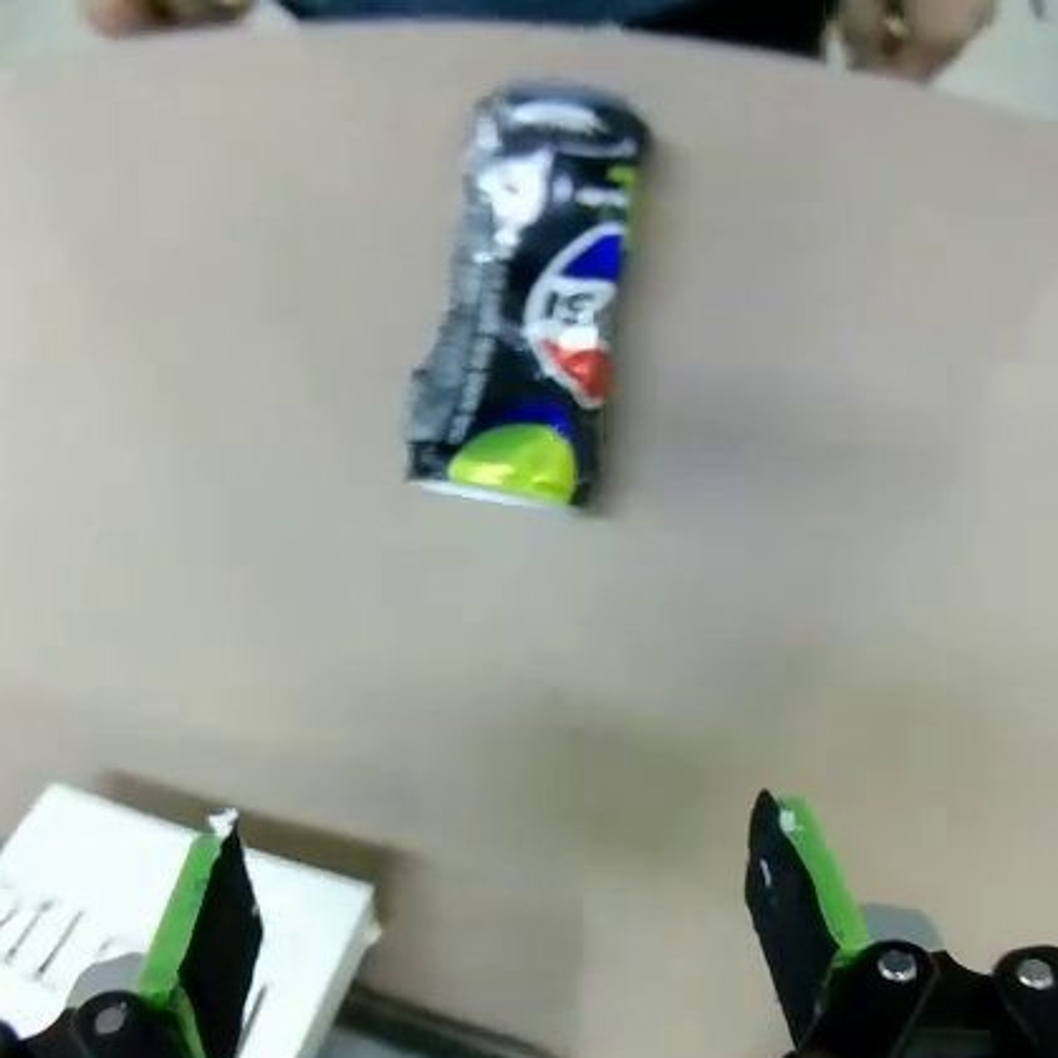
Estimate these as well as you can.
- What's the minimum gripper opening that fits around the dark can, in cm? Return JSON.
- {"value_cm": 4.3}
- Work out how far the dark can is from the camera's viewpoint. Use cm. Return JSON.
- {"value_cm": 22.0}
